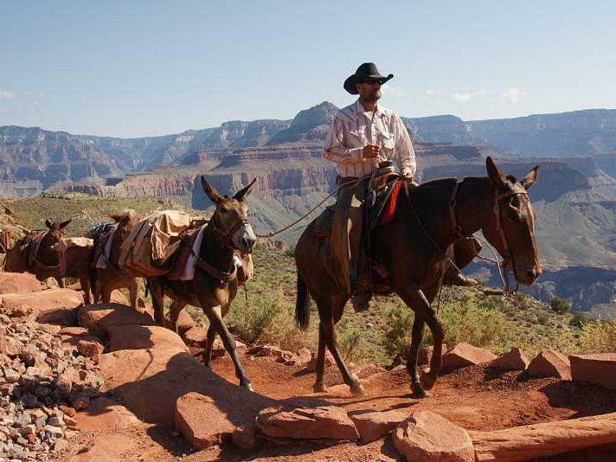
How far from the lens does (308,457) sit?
444 centimetres

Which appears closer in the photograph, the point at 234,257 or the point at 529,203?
the point at 529,203

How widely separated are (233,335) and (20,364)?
6658 mm

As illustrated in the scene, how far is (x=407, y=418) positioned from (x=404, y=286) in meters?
1.68

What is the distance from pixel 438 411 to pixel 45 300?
6934 millimetres

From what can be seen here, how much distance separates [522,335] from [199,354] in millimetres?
16990

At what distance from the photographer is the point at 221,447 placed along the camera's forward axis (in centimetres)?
498

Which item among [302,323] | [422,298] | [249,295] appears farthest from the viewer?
[249,295]

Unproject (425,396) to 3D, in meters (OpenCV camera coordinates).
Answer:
(1.38, 1.94, 6.54)

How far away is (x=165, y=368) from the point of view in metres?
6.69

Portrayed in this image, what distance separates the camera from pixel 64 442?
500cm

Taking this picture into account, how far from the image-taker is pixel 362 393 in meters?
7.06

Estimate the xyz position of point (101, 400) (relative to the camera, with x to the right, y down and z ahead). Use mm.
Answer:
(-2219, 1819, 5960)

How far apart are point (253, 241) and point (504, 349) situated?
7.78 m

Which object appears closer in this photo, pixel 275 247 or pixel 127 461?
pixel 127 461

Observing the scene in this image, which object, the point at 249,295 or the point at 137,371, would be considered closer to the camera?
the point at 137,371

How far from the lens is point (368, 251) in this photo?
627 cm

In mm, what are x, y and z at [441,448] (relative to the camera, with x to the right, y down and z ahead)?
(973, 1584, 4056)

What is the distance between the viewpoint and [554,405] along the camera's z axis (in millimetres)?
5652

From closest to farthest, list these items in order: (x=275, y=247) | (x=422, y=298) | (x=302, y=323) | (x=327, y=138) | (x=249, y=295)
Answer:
(x=422, y=298) < (x=327, y=138) < (x=302, y=323) < (x=249, y=295) < (x=275, y=247)

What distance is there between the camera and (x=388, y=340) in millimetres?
12658

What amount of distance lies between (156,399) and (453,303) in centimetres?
1334

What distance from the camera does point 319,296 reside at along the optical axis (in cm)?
754
